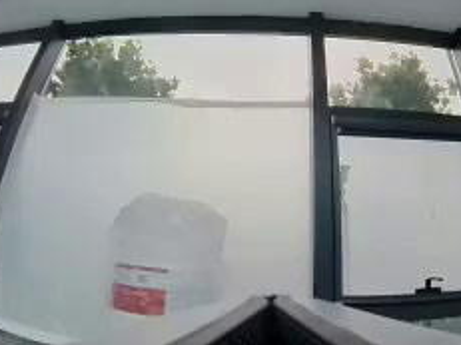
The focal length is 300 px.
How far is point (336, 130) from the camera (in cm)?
131.9
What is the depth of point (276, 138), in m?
1.392
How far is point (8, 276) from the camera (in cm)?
115.0
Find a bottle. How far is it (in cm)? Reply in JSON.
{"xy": [166, 260], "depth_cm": 57.7}
